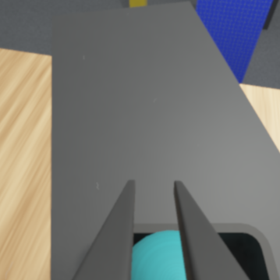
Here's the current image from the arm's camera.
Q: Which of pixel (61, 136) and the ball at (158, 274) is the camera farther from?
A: Pixel (61, 136)
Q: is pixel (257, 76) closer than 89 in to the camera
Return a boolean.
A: True
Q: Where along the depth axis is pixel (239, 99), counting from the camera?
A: 298 mm
